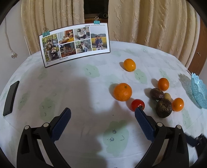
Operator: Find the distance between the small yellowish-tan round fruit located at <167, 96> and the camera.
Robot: It's 15.0 centimetres away.
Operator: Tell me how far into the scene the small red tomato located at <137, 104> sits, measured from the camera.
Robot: Depth: 13.9 centimetres.
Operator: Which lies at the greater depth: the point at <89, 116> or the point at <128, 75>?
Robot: The point at <128, 75>, I'd say.
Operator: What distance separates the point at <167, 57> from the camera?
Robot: Close to 37.8 centimetres.
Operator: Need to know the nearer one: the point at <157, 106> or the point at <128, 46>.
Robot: Pretty sure it's the point at <157, 106>.
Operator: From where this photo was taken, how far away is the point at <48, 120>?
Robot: Depth: 12.8 centimetres.
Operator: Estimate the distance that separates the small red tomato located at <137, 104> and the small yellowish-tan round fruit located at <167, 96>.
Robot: Approximately 9.9 centimetres.
